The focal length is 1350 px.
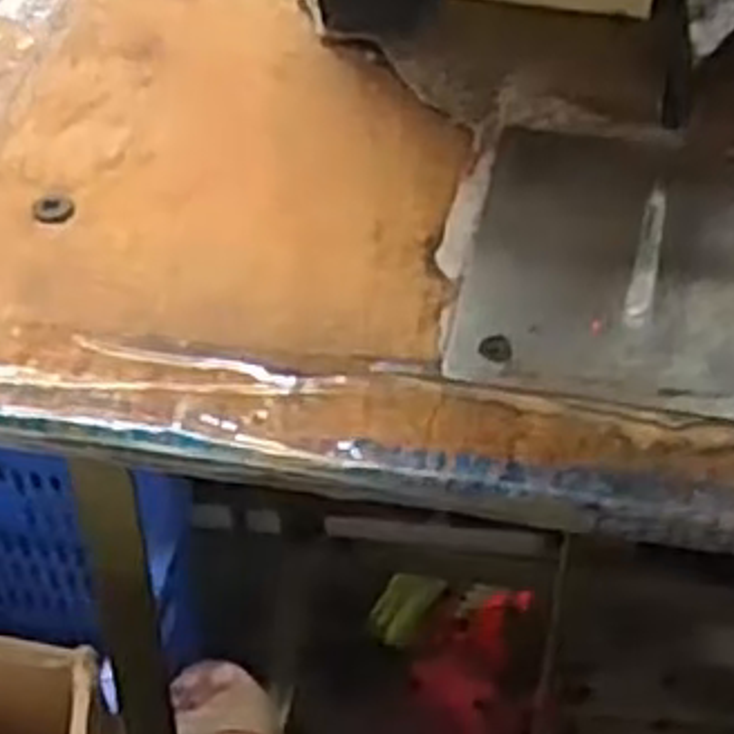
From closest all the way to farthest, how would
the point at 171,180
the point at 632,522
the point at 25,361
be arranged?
1. the point at 632,522
2. the point at 25,361
3. the point at 171,180

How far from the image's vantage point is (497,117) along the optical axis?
517mm

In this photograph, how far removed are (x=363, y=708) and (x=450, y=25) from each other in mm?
789

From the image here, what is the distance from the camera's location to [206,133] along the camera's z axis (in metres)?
0.511

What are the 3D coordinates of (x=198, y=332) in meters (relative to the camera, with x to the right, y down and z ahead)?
(-0.054, -0.011, 0.440)

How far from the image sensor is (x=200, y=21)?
0.567m

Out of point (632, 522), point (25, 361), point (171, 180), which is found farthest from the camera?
point (171, 180)

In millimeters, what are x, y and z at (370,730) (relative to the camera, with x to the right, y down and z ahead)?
(2, 328, 1200)

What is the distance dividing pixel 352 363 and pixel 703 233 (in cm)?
13.5

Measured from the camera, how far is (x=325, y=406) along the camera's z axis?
1.371 ft

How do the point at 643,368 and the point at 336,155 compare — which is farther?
the point at 336,155

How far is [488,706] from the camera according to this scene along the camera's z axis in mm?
1124

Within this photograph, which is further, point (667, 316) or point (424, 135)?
point (424, 135)

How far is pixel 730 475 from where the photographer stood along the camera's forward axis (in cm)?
39.6

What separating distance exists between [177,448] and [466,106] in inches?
7.59

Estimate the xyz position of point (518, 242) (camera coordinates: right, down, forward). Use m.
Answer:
(0.052, -0.043, 0.466)

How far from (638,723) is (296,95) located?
0.815 m

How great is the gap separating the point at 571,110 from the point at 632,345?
12.8 cm

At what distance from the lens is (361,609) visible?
1.210 m

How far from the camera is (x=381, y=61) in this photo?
1.778ft

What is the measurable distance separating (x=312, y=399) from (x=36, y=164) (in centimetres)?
15.3

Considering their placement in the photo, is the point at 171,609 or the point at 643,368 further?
the point at 171,609

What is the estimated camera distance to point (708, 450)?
1.320 feet
